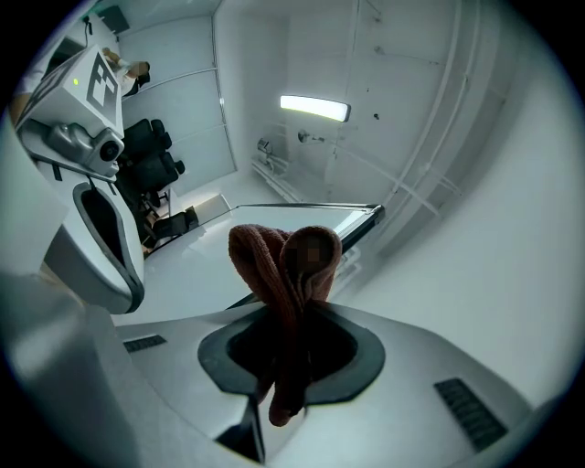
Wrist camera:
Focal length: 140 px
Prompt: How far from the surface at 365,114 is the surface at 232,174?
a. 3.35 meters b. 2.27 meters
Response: a.

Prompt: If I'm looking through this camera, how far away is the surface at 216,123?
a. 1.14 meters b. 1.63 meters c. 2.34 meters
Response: c.

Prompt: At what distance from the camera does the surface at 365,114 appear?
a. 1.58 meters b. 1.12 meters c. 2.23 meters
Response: a.

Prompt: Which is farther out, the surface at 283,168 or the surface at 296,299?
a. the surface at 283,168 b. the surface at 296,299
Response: a.

